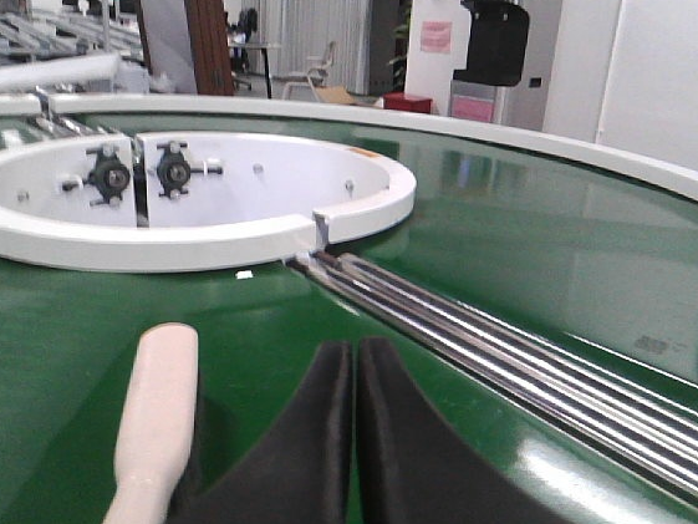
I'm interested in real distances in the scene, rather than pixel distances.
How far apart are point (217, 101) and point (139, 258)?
1126mm

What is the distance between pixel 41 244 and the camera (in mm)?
620

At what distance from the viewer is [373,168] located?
101.3 cm

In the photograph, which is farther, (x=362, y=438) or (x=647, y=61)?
(x=647, y=61)

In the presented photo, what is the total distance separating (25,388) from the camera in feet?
1.456

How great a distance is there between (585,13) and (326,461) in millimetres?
3640

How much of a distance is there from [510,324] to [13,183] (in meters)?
0.714

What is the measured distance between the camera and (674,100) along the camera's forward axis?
3042 millimetres

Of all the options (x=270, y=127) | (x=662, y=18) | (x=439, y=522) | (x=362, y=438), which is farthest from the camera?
(x=662, y=18)

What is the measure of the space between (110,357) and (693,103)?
3242 millimetres

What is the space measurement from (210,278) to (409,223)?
0.330 m

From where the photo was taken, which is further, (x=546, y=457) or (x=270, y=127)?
(x=270, y=127)

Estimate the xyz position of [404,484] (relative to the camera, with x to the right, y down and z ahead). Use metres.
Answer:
(0.006, 0.025, 0.071)

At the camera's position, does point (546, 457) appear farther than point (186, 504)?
Yes

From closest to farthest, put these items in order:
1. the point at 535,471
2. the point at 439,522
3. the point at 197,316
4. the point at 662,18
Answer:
the point at 439,522
the point at 535,471
the point at 197,316
the point at 662,18

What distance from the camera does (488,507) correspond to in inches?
2.60

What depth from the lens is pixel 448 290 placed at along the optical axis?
2.145ft

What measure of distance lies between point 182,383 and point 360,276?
0.324m

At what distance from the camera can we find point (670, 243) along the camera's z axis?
2.746 ft

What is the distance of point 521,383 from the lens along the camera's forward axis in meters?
0.480

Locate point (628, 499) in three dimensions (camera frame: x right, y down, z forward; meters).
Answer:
(0.164, 0.139, 0.368)

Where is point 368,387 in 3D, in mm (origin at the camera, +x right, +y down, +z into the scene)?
(3, 20, 99)

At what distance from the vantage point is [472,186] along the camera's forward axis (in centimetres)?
107.8
